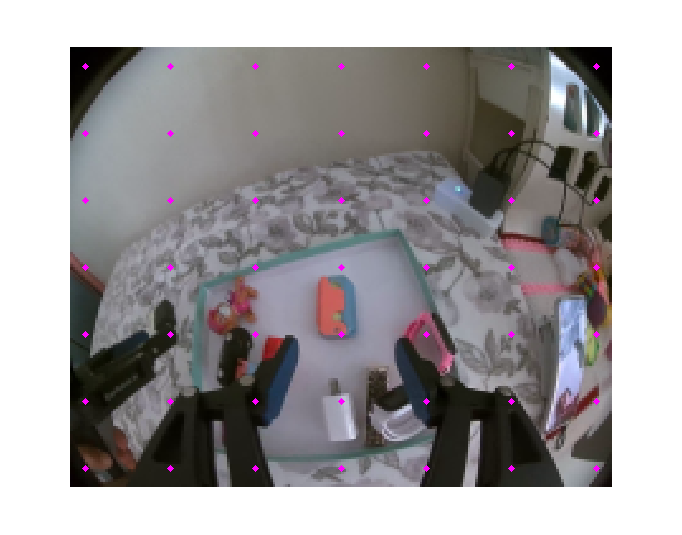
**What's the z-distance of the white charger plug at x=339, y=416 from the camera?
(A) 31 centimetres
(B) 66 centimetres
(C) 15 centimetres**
C

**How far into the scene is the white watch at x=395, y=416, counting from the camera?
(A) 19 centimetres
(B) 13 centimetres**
B

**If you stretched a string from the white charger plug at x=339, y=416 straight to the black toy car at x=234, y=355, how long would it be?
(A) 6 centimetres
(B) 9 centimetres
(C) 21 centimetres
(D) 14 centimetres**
D

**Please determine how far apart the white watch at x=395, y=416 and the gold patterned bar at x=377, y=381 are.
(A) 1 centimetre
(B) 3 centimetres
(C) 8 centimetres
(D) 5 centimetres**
D

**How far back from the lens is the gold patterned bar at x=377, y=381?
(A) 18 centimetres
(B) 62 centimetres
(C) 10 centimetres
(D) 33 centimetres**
A

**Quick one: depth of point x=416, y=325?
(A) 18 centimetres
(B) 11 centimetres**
A

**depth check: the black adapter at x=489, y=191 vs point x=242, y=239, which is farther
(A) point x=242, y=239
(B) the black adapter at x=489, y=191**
A

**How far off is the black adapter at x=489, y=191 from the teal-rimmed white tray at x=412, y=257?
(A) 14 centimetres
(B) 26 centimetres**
A

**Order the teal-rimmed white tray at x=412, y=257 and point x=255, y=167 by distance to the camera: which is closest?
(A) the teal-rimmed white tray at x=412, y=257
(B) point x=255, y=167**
A

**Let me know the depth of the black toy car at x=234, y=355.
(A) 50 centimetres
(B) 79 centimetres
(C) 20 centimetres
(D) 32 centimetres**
C

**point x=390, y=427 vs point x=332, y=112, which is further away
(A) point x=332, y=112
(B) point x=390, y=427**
A

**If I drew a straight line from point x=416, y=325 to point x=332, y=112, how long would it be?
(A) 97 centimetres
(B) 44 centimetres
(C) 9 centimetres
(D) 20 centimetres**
B

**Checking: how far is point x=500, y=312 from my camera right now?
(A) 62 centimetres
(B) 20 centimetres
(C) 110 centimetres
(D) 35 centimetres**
B

